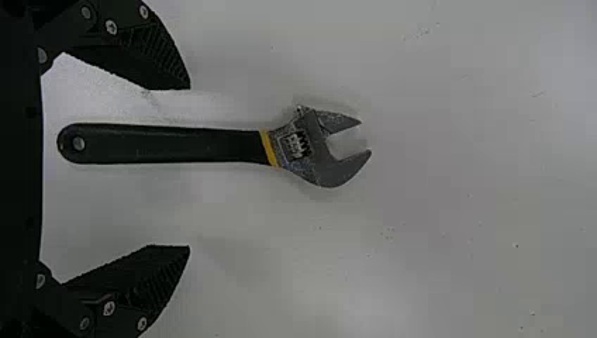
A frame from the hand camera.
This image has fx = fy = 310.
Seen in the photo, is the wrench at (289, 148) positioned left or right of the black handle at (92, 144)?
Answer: right
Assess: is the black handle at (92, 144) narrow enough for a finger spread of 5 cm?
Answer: yes
